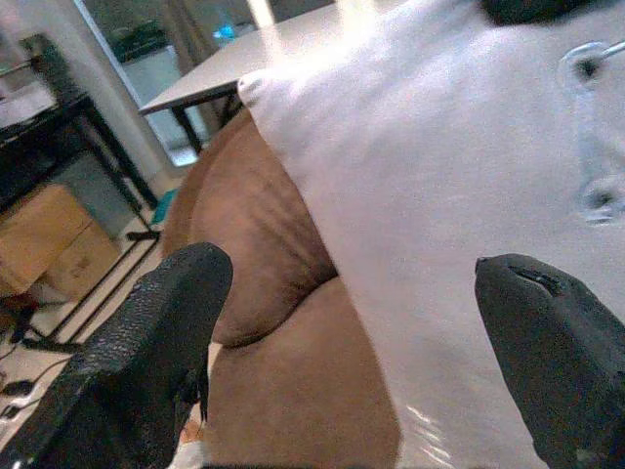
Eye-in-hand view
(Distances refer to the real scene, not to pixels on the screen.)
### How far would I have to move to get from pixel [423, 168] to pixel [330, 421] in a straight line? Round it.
about 43 cm

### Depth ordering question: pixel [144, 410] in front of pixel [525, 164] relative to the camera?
yes

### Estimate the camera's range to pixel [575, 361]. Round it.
about 6 cm

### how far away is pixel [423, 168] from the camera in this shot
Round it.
about 21 cm

